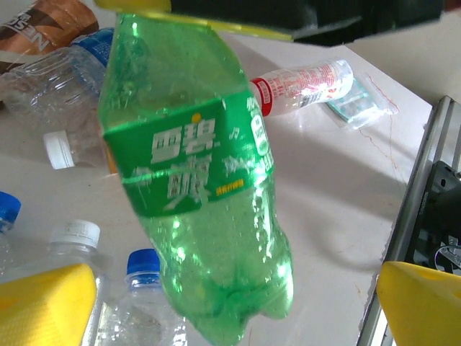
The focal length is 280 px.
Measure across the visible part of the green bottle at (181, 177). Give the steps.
Actual size: about 5.1 cm
Edges: (129, 198), (268, 143)
Size in the image = sqrt((268 - 129)^2 + (198 - 143)^2) = 149 px
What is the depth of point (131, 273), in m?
0.200
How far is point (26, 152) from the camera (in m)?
0.251
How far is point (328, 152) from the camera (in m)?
0.364
